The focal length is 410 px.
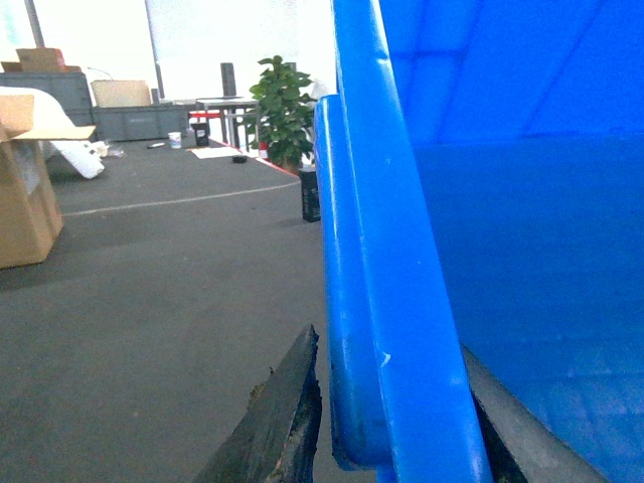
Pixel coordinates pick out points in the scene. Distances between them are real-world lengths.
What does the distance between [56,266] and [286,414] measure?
3.211 ft

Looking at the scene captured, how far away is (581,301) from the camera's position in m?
0.251

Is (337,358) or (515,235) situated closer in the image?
(337,358)

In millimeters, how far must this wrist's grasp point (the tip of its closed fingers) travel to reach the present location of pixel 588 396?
188

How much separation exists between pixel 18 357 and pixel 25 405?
12.1 cm

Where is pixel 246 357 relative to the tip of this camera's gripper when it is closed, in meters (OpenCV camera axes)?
(-0.127, 0.125, 0.463)

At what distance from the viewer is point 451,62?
0.742 feet

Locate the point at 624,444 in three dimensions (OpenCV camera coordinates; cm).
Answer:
(15.0, 10.0, 20.9)

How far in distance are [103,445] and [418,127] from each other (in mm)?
440

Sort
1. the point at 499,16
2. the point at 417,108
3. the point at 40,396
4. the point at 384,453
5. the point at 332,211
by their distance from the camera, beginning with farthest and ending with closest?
the point at 40,396
the point at 417,108
the point at 499,16
the point at 332,211
the point at 384,453

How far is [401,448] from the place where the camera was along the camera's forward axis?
6.2 cm

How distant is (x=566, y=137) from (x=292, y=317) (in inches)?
19.07

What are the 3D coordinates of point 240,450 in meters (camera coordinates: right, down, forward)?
(-0.015, 0.033, 0.068)

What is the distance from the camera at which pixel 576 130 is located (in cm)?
28.8

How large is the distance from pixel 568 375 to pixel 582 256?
0.276 ft

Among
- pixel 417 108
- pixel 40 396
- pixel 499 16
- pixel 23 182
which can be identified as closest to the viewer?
pixel 499 16

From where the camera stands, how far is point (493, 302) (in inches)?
9.72

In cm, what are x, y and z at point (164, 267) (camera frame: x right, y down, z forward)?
(-35.0, 3.4, 85.3)

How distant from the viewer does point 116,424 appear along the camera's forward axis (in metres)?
0.452

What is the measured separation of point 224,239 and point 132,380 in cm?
51.4

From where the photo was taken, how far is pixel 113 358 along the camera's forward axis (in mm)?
565

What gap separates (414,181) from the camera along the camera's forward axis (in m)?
0.091

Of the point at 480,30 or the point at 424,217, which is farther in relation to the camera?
the point at 480,30

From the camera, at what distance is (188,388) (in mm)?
506

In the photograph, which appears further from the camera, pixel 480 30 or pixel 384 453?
pixel 480 30

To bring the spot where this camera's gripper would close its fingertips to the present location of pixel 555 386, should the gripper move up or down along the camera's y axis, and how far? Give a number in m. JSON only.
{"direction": "down", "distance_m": 0.053}

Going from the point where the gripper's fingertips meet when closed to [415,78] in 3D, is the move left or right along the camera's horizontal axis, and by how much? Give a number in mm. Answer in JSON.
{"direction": "right", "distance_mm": 39}
